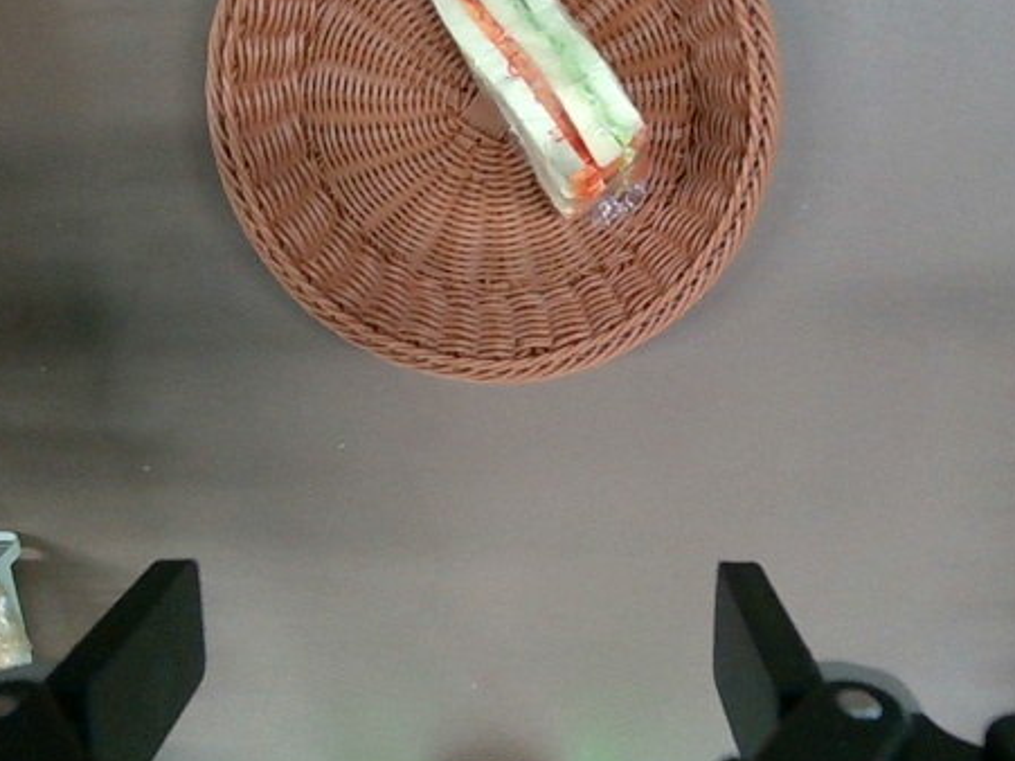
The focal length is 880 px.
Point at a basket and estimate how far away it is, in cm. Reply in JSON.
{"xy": [320, 169], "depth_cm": 50.3}
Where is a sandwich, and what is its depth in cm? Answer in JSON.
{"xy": [543, 75], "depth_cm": 39.4}
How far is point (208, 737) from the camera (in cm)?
66.0
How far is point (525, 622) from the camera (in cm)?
61.5
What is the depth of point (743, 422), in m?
0.558
